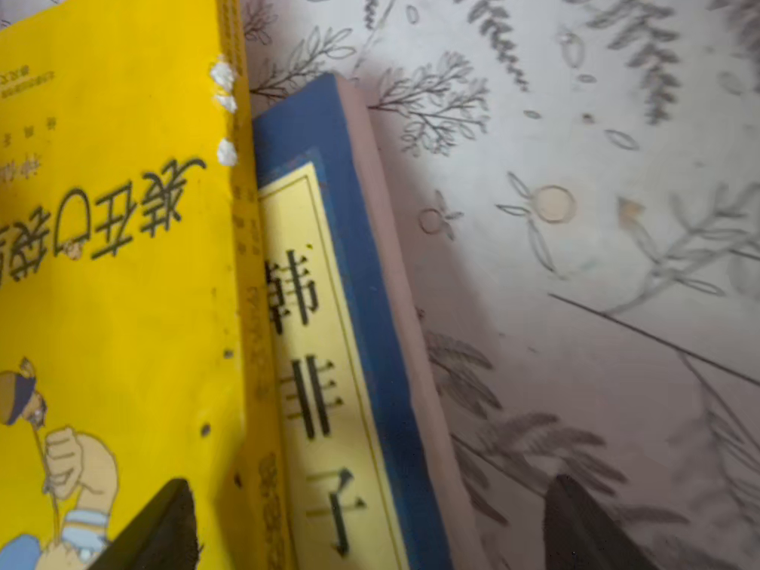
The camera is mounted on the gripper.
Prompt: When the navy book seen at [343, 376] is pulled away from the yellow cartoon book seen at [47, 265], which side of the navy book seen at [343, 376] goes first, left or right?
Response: right

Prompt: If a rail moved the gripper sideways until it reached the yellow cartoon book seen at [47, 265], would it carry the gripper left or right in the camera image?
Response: left

